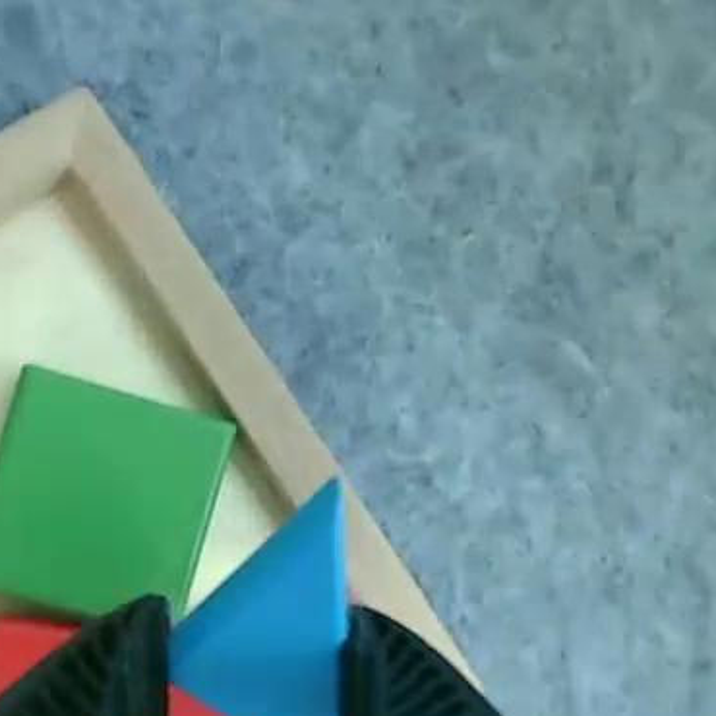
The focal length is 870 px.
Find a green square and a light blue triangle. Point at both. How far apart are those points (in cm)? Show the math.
Green square: at (103, 494), depth ≈ 13.8 cm
Light blue triangle: at (275, 620), depth ≈ 11.1 cm
Difference across the image ≈ 3.1 cm
Depth difference = 13.8 - 11.1 = 2.7 cm
Straight-line distance = √(difference across the image² + depth difference²) = √(3.1² + 2.7²) = 4.1 cm
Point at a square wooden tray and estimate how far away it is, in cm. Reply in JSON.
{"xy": [130, 204], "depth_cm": 14.2}
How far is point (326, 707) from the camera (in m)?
0.111
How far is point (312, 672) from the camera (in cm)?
11.1
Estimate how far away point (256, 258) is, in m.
0.155
